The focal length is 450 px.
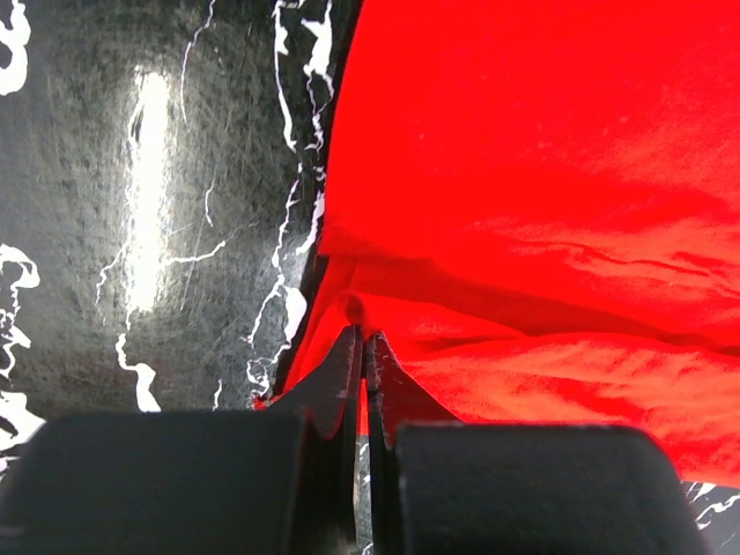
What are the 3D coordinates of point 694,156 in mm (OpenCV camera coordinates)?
(129, -50, 178)

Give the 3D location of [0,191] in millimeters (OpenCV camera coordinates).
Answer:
(-121, -30, 146)

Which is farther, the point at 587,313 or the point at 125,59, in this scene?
the point at 587,313

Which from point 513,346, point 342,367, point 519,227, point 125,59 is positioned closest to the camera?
point 342,367

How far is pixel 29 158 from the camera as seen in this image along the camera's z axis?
0.143m

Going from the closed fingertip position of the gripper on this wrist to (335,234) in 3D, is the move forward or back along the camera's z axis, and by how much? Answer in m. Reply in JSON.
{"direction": "forward", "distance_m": 0.023}

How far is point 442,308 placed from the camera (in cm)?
19.1

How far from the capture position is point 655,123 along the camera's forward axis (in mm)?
170

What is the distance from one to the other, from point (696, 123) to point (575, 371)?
0.119 m

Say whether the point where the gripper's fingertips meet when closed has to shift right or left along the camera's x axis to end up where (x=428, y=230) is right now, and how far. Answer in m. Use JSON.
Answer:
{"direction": "right", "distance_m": 0.024}

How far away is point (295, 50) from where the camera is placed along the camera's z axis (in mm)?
141

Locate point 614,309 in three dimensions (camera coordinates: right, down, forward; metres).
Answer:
(0.116, 0.013, 0.213)

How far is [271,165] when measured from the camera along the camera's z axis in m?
0.158

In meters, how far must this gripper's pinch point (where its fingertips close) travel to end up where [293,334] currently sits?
0.057

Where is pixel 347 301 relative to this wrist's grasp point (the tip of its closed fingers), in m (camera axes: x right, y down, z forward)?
(-0.008, -0.011, 0.034)

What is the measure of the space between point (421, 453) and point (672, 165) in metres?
0.196

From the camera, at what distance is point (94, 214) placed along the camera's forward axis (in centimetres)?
15.5

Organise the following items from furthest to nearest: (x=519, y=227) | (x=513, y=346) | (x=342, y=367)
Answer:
1. (x=513, y=346)
2. (x=519, y=227)
3. (x=342, y=367)

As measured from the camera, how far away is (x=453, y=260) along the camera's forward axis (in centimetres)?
18.5

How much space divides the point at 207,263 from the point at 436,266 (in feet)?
0.297

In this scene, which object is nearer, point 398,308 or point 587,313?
point 398,308

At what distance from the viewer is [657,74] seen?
0.160m

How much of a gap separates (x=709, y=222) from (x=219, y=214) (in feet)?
0.674

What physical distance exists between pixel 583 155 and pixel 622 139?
0.016m

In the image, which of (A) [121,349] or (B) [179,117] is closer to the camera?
(B) [179,117]

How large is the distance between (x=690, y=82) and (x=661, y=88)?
0.037 ft

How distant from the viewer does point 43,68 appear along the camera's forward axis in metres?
0.131
